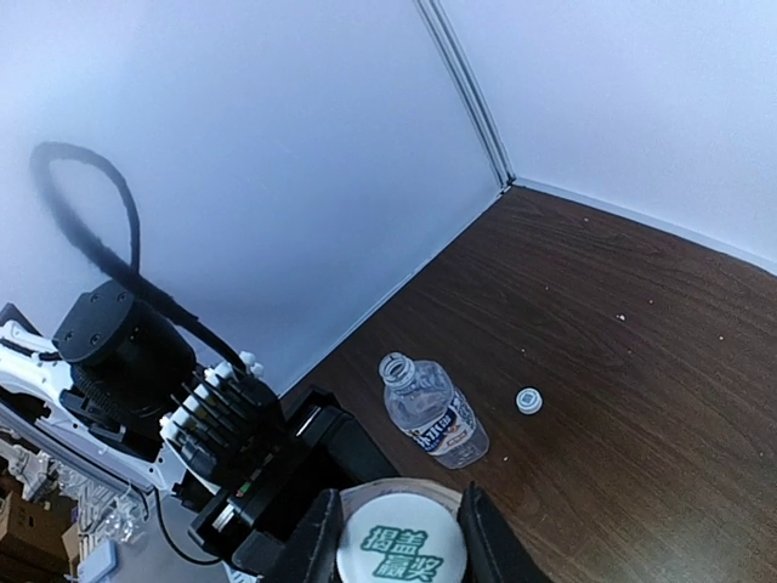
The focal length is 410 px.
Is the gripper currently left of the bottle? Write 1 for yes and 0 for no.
1
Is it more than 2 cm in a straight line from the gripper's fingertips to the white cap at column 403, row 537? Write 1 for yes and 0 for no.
0
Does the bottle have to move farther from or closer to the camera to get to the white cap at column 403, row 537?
closer
